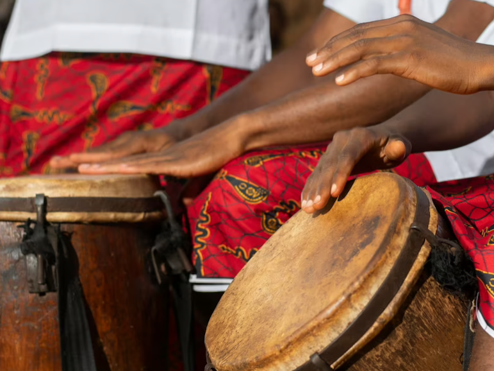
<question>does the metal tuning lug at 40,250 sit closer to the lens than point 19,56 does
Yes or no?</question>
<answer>Yes</answer>
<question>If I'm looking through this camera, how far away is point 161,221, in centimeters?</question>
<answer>147.1 cm.</answer>
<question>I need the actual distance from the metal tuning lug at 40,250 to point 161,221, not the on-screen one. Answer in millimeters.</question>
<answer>180 mm</answer>
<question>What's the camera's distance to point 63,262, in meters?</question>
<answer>It's 1.369 m away.</answer>
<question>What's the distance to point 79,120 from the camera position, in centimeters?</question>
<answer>184.7 cm or so.</answer>
